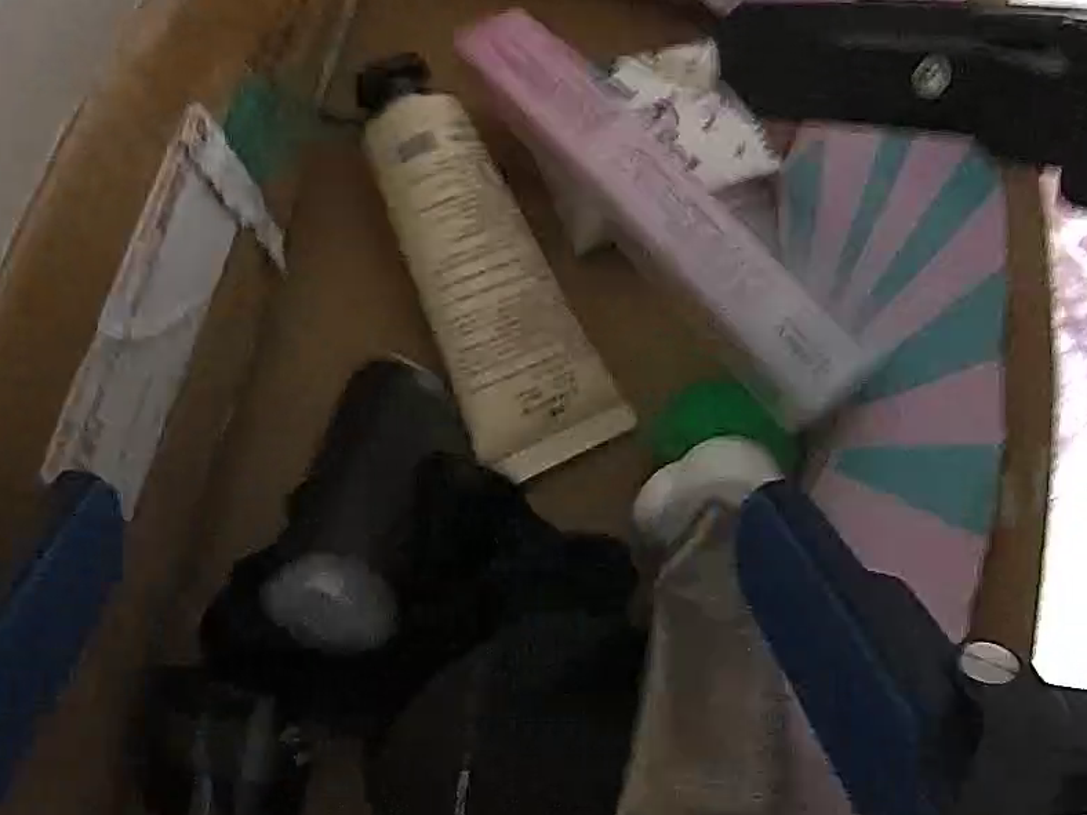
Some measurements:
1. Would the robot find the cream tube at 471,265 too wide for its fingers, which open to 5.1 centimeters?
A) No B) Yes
A
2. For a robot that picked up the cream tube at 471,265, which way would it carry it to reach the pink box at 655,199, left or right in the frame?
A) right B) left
A
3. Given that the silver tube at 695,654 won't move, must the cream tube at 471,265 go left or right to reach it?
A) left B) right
B
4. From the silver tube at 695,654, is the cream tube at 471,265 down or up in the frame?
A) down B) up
B
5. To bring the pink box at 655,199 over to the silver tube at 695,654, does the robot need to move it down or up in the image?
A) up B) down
B
